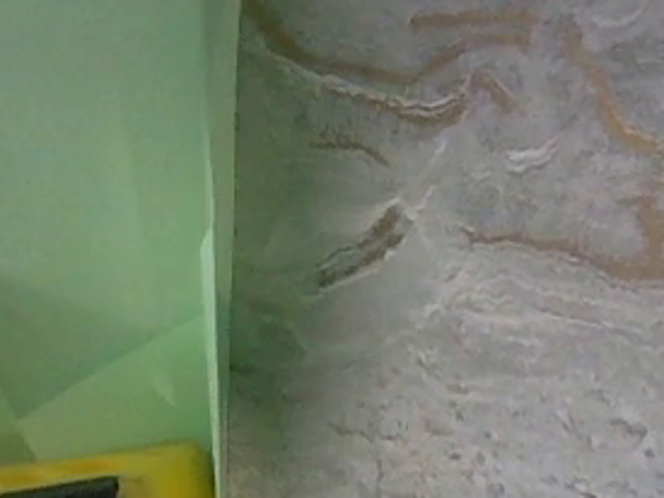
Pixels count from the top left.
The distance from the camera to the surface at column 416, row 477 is 147 millimetres.
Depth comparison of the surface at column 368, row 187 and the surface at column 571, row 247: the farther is the surface at column 368, row 187.
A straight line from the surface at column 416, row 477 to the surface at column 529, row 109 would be 60 millimetres long.
